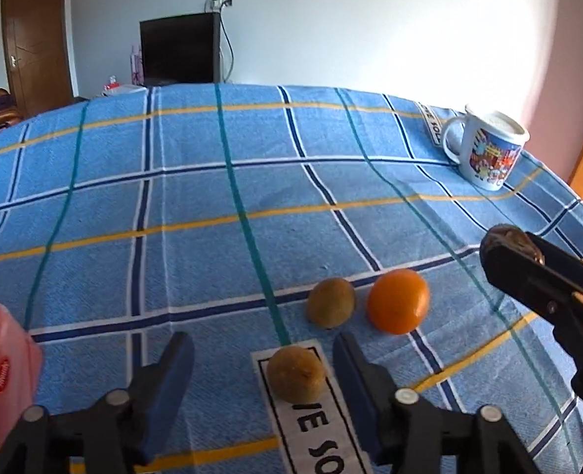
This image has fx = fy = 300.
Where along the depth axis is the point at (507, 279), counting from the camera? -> approx. 10.2 cm
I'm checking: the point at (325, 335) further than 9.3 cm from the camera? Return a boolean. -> true
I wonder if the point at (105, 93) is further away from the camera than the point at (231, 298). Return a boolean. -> true
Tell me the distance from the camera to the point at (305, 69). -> approx. 121.9 cm
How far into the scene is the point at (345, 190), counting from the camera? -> approx. 27.2 cm
